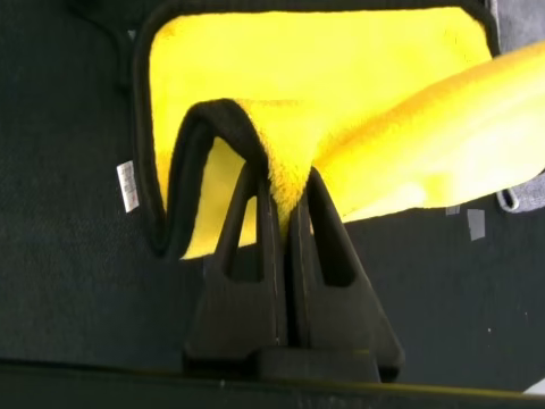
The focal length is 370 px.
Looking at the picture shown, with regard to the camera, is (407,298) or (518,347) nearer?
(407,298)

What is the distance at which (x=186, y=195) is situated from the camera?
193 millimetres

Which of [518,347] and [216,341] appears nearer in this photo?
[216,341]

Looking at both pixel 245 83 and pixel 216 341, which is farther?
pixel 245 83

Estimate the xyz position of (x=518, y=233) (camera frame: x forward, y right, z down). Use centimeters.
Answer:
(35.4, 22.1, 2.6)

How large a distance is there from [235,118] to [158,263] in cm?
10.7

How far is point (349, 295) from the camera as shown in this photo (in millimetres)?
90

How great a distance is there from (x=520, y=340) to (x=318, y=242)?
356 millimetres

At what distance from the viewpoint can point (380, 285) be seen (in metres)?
0.28

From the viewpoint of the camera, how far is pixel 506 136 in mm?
233

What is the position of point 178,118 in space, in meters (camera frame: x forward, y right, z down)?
(0.196, -0.051, -0.047)

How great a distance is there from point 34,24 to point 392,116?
181mm

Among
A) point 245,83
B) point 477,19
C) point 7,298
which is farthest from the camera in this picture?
point 477,19

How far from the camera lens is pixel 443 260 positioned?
0.31m

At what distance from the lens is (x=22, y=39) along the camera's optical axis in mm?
163

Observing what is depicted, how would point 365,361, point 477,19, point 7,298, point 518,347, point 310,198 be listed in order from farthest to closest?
1. point 518,347
2. point 477,19
3. point 7,298
4. point 310,198
5. point 365,361

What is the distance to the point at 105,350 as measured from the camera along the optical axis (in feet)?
0.61

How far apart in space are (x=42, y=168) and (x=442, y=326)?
31.2 cm

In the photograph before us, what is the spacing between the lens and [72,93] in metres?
0.17

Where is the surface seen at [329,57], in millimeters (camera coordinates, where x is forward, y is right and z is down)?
(246, 37, -97)

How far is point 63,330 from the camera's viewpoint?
17.6cm

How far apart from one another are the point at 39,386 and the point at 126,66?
0.571 feet

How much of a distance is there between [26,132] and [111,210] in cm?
5.5
